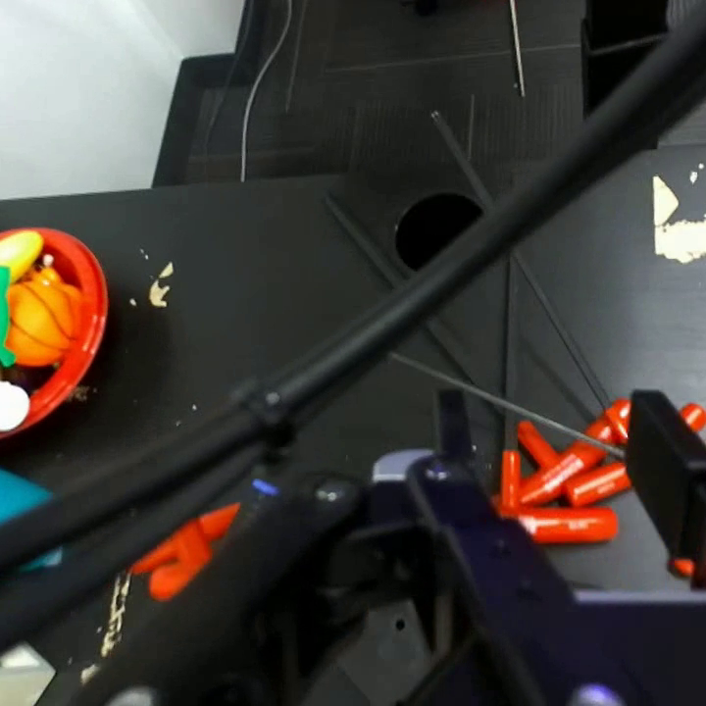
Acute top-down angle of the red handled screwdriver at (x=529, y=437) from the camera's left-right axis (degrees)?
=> 53
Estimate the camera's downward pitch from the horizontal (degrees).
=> 63
